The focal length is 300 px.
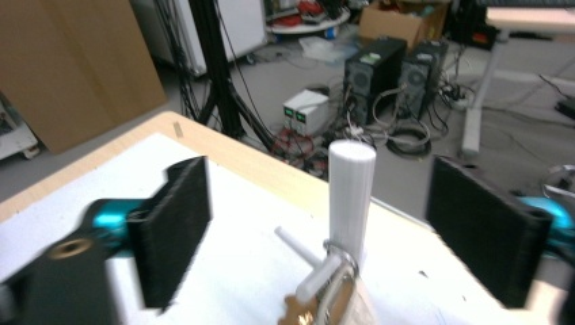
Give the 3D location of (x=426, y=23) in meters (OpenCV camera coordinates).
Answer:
(0.993, -0.990, 2.095)

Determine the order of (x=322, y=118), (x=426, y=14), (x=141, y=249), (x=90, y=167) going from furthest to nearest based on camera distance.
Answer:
(x=426, y=14) > (x=322, y=118) > (x=90, y=167) > (x=141, y=249)

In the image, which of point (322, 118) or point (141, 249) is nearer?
point (141, 249)

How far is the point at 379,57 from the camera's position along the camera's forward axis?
1.475 metres

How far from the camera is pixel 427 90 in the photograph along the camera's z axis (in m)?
1.526

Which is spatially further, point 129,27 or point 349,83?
point 129,27

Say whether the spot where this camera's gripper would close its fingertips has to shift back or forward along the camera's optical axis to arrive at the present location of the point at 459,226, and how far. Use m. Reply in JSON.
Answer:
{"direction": "back", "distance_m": 0.026}

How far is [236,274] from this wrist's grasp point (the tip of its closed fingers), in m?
0.292

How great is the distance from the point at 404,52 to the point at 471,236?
1.762m

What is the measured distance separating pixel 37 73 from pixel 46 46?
0.479ft

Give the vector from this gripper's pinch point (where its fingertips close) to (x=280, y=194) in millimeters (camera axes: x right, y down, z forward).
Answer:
(-21, 45, 354)

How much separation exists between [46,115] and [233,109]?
3.371 ft

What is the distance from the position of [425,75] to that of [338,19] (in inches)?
60.57

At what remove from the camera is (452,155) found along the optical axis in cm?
140.2

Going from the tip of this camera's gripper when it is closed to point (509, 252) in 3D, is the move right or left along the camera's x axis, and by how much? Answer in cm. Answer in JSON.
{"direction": "right", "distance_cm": 4.3}

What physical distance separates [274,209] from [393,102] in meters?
1.459

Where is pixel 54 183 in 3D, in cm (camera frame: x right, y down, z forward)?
(-43.8, 4.1, 55.0)

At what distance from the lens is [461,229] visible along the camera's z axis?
0.282 ft

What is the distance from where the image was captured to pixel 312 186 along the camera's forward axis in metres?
0.483

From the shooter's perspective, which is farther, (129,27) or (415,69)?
(129,27)

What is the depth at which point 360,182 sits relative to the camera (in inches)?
4.94

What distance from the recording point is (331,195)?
0.138 meters

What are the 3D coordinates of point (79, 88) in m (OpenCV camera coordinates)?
(-1.170, -0.412, 1.644)

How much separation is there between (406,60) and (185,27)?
4.432ft

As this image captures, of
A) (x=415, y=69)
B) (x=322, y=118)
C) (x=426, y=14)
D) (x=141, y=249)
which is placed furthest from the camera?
(x=426, y=14)

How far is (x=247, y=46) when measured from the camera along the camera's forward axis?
242.5cm

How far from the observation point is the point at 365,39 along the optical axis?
2.404 metres
